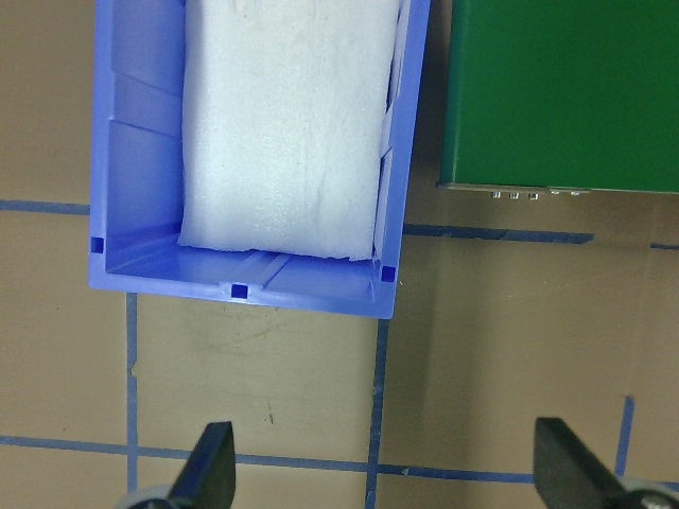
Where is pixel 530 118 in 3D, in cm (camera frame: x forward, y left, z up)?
(36.2, -13.9, 10.2)

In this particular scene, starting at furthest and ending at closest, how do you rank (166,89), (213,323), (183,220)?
(213,323) → (183,220) → (166,89)

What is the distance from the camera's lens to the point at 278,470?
487 millimetres

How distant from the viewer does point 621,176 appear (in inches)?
14.39

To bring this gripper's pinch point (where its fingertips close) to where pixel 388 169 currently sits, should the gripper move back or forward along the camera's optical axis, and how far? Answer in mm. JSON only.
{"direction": "forward", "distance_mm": 174}

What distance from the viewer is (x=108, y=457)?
0.491 m

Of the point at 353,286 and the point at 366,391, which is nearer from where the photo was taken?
the point at 353,286

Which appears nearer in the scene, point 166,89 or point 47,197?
point 166,89

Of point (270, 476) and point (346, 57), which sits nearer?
point (346, 57)

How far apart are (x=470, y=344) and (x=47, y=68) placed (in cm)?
45.9

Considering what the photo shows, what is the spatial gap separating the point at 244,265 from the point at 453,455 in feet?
0.917

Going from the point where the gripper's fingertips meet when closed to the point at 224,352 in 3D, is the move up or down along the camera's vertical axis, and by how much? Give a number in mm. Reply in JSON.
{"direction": "down", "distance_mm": 35}

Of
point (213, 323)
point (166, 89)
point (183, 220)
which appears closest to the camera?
point (166, 89)

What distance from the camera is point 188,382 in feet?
1.564

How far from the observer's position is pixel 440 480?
48.5 cm

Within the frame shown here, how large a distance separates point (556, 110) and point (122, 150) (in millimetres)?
307

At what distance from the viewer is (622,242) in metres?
0.446

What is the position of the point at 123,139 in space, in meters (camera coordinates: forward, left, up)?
(0.327, 0.145, 0.078)

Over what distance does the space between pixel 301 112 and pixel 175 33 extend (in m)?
0.115

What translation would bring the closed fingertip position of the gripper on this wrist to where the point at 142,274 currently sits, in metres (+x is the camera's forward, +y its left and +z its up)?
(0.169, 0.146, 0.046)

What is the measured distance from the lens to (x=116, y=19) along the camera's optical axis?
0.998 feet

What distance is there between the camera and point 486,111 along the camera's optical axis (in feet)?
1.190

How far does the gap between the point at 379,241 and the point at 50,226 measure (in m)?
0.320

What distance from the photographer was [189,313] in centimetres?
46.6

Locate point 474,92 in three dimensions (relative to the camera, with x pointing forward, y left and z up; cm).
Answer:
(36.1, -9.7, 12.0)

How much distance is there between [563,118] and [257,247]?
0.853ft

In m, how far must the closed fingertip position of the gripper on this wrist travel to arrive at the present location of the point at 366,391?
0.321
